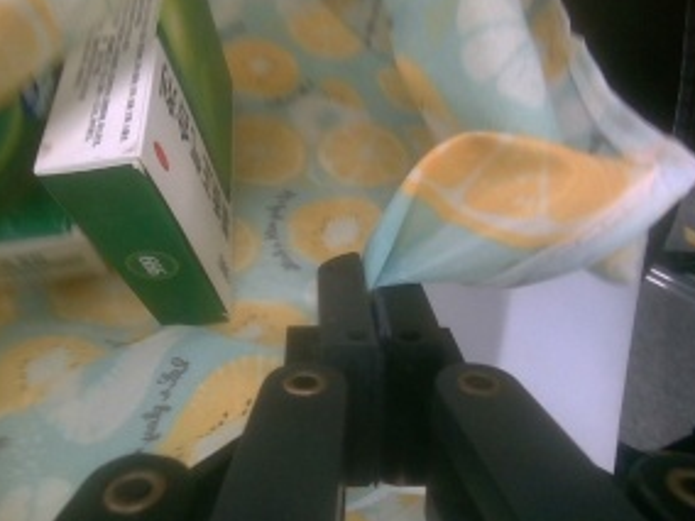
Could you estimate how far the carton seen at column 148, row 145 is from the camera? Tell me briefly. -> It's about 5.4 inches away.
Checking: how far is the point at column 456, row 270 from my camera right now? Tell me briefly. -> 4.5 inches.
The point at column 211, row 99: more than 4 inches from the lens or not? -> yep
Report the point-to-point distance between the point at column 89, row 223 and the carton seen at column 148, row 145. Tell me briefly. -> roughly 1.2 inches
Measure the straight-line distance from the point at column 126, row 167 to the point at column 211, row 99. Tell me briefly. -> ~3.9 inches
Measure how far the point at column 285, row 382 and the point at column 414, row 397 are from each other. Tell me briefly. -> Roughly 0.9 inches in a straight line.
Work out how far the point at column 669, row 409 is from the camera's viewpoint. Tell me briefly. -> 42.9 inches from the camera.
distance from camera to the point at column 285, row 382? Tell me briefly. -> The depth is 2.8 inches.
